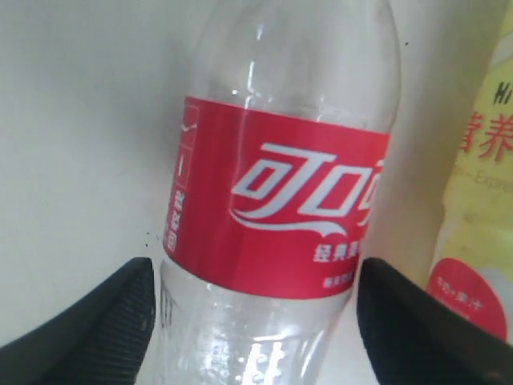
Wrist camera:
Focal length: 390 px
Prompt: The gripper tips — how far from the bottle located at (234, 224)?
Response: 3.0 centimetres

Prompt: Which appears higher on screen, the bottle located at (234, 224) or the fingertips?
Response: the bottle located at (234, 224)

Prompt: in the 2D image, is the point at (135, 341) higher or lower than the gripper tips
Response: lower

